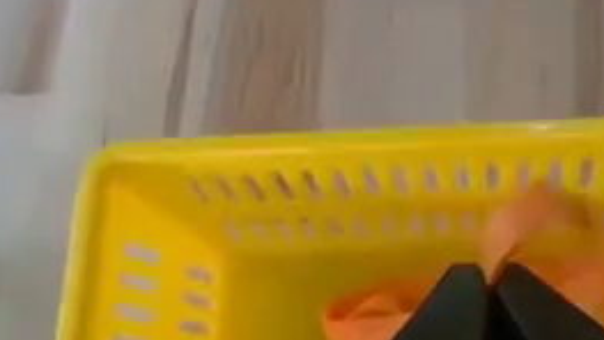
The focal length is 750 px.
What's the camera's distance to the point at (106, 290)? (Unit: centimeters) 17.2cm
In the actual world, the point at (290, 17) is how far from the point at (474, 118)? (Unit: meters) 0.069m
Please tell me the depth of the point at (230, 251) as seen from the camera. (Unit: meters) 0.209m
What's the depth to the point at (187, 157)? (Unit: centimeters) 16.9cm
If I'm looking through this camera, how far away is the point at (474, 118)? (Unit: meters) 0.216m
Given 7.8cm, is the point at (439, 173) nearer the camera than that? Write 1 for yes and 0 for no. 0
